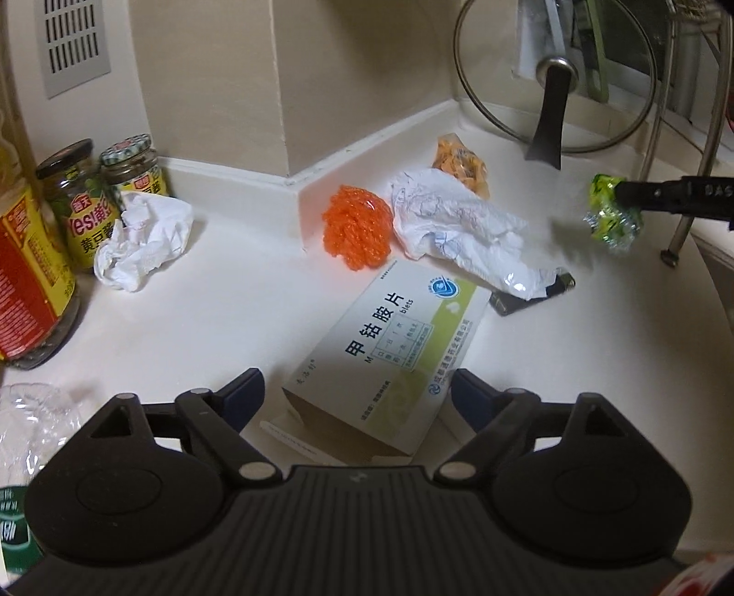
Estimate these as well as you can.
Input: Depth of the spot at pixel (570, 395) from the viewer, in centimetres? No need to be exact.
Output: 17 cm
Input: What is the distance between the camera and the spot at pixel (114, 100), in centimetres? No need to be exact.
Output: 26 cm
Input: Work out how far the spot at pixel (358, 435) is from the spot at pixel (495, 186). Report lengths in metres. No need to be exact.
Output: 0.35 m
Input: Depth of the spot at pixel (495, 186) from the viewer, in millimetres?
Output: 380 mm
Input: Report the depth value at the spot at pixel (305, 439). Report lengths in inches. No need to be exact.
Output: 6 in
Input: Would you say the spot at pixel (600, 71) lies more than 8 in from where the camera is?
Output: yes
